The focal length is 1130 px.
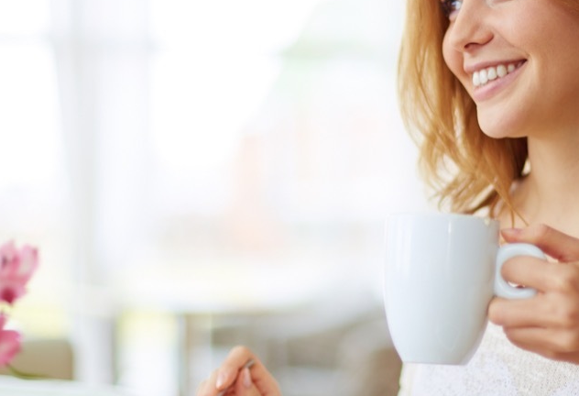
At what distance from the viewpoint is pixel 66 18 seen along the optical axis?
5990mm

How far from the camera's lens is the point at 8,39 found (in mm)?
6114

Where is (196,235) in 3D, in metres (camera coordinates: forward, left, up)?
(6.61, 0.54, -0.22)

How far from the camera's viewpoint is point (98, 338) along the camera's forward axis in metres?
5.90

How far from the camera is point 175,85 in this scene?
6.44 m

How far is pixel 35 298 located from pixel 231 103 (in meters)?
1.59

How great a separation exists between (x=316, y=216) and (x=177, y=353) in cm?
144

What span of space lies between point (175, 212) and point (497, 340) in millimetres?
5195

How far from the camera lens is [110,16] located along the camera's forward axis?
6.07 m

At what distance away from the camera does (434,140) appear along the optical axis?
1.64 metres

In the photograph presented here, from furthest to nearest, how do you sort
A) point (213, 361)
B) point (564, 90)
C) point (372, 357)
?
point (213, 361) > point (372, 357) > point (564, 90)

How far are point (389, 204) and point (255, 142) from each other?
35.2 inches

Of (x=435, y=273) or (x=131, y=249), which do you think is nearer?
(x=435, y=273)

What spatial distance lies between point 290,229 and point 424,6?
5.24m

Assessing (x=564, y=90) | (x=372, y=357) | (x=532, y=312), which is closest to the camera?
(x=532, y=312)

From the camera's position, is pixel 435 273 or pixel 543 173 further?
pixel 543 173

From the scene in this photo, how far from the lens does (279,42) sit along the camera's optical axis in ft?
22.1

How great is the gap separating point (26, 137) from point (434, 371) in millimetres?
4999

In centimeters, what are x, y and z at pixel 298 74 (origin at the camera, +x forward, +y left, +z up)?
(686, -5, 75)

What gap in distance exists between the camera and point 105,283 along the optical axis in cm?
595

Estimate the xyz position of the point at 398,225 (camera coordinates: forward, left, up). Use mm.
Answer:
(909, -88, -22)

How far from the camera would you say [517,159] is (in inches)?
64.2

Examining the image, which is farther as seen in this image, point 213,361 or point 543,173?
point 213,361
